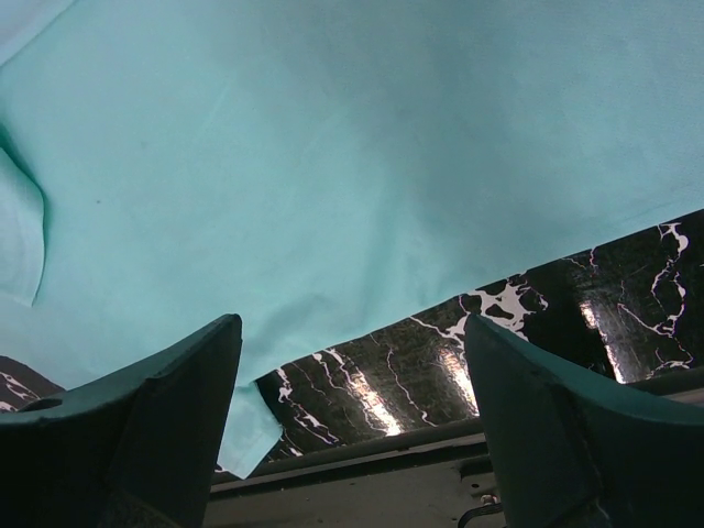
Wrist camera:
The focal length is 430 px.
How far apart are the spot at [173, 87] and the spot at [471, 351] in real space, point to point? Round it.
roughly 21cm

What distance separates the spot at [173, 87] from the camera? Round it.
It's roughly 24cm from the lens.

Checking: how far is the spot at [235, 146] from my camera right now? Round it.
It's roughly 25cm from the lens.

Of the spot at [471, 351] and the spot at [592, 171], which has the smaller depth?
the spot at [471, 351]

what depth is the spot at [178, 254] at
Round it.
Around 30cm.

